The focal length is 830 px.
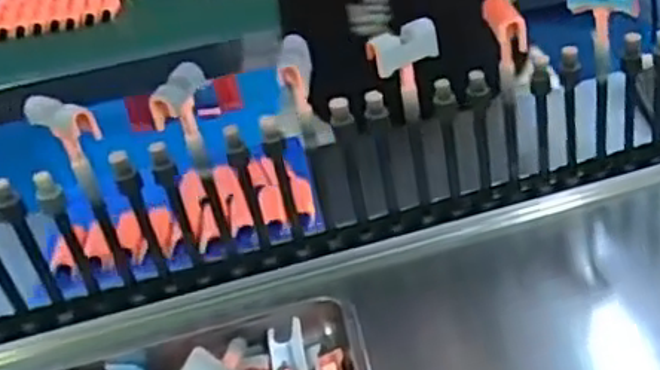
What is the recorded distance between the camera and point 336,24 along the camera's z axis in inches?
46.20

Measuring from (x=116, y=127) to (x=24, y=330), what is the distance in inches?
16.30

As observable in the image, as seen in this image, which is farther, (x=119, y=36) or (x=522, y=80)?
(x=119, y=36)

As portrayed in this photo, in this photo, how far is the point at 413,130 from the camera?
0.927 meters

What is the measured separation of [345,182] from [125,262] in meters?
0.264

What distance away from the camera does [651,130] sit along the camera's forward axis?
99.5 centimetres

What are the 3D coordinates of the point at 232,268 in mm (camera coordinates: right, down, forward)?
(-109, 97, 992)

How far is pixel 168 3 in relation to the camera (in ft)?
6.522

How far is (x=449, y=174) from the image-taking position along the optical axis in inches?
38.03

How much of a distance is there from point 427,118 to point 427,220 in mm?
134

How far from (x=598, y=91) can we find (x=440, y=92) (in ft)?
0.635

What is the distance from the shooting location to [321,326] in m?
0.869

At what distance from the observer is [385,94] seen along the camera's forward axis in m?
0.893

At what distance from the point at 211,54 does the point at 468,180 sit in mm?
1166

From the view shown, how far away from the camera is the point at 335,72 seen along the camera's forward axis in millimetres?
1200

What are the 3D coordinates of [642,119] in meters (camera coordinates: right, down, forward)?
(0.386, -0.082, 0.985)

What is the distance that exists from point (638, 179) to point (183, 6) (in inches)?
50.26

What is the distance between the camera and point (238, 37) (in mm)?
2027

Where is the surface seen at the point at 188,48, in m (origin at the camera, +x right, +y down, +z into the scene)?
(-0.306, -0.303, 1.938)
